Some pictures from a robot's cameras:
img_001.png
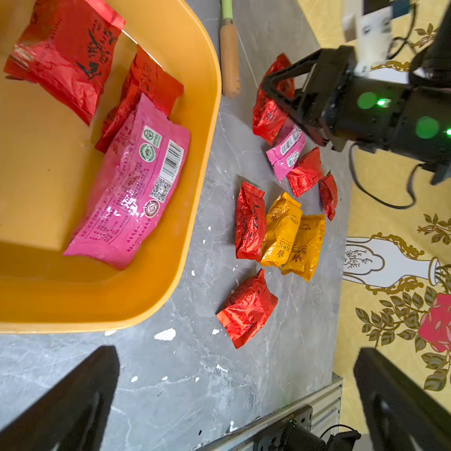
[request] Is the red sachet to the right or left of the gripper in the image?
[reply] left
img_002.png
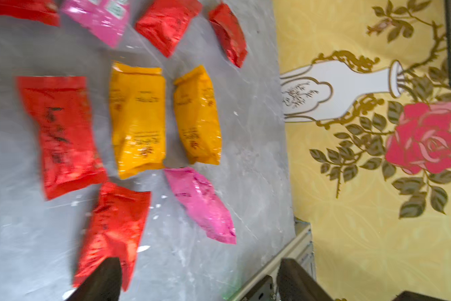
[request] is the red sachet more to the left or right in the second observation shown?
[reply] left
